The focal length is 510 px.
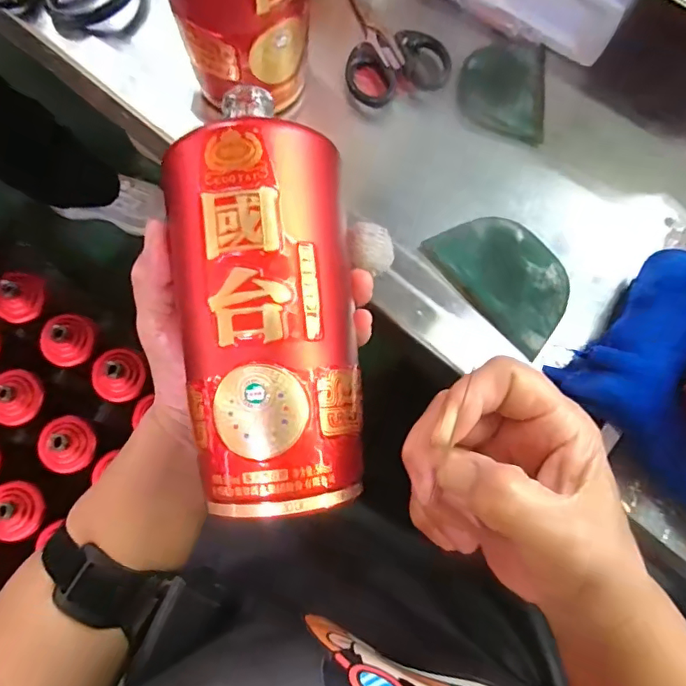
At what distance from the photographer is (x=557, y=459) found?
197 millimetres

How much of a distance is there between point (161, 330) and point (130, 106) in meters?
0.185

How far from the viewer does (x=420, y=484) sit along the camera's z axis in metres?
0.201

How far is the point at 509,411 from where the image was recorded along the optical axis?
0.203 metres

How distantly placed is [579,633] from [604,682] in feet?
0.077

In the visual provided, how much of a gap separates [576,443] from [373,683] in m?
0.128

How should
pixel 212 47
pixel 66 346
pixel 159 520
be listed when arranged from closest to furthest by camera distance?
1. pixel 159 520
2. pixel 212 47
3. pixel 66 346

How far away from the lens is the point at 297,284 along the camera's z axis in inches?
8.49

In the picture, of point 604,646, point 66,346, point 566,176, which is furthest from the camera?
point 66,346

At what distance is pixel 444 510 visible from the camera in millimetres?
204

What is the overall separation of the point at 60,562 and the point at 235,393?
0.160m

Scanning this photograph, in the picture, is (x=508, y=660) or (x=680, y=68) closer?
(x=508, y=660)

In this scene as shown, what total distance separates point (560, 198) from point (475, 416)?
0.218m

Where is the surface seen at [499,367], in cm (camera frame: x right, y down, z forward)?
(6.1, 1.1, 20.2)

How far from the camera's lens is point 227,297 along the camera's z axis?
8.35 inches

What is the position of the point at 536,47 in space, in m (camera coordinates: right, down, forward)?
(0.136, -0.204, 0.390)

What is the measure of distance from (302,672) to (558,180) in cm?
33.2

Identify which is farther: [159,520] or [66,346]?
[66,346]

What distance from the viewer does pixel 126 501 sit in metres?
0.276

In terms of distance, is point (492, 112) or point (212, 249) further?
point (492, 112)

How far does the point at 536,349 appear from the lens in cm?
31.2

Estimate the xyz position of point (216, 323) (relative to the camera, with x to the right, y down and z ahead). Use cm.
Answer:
(-5.2, -0.6, 21.4)

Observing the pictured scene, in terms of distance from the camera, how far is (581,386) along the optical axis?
28.3 centimetres
